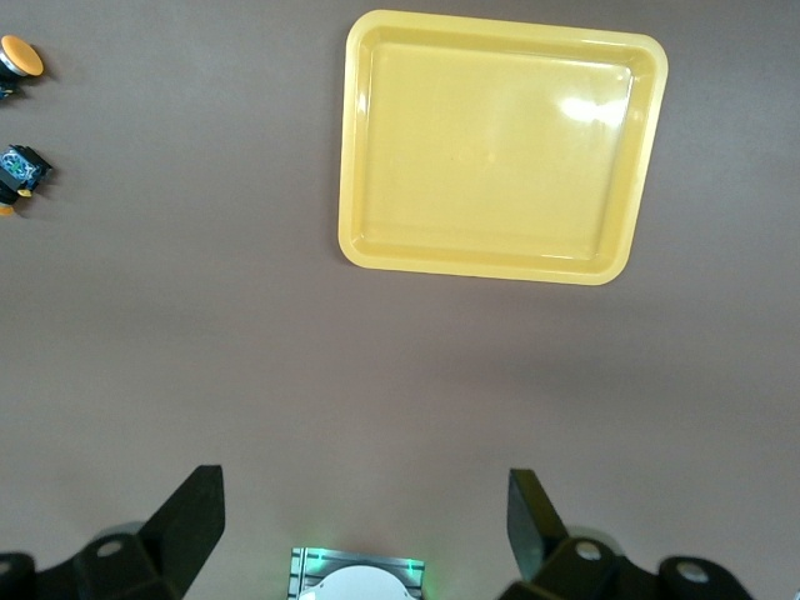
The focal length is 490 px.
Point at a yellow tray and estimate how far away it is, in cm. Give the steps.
Position in the image: (498, 138)
Edge pixels: (342, 136), (646, 162)
Apparent size = sqrt((646 - 342)^2 + (162 - 136)^2) = 305 px
Physical size: about 33.5 cm
Depth = focal length * physical size / apparent size = 490 * 33.5 / 305 = 53.8 cm
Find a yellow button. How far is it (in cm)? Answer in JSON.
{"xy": [26, 55], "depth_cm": 49.8}
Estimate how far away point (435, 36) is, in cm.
50.0
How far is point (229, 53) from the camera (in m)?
0.515
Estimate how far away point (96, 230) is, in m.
0.568
